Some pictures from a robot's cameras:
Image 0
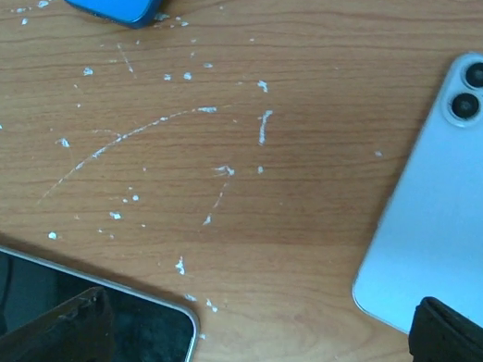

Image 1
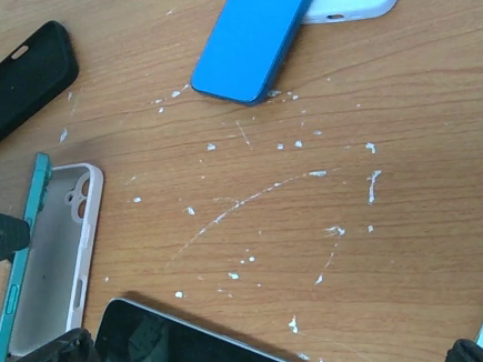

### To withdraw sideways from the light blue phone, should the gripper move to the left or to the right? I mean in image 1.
right

